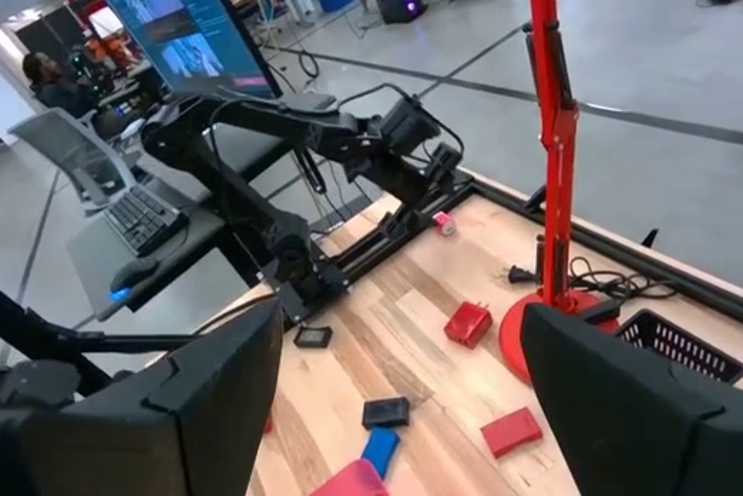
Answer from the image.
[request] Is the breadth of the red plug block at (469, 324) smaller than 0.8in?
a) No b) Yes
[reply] a
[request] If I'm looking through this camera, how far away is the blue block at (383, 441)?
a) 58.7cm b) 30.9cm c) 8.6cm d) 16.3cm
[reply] a
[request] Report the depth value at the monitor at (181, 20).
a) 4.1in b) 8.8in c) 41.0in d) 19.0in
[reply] c
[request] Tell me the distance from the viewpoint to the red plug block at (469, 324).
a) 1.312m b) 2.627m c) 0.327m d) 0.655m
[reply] d
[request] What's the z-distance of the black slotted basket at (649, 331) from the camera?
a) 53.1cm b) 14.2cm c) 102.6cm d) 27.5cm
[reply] a
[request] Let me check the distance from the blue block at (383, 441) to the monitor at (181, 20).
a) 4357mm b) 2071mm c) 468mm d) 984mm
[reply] d
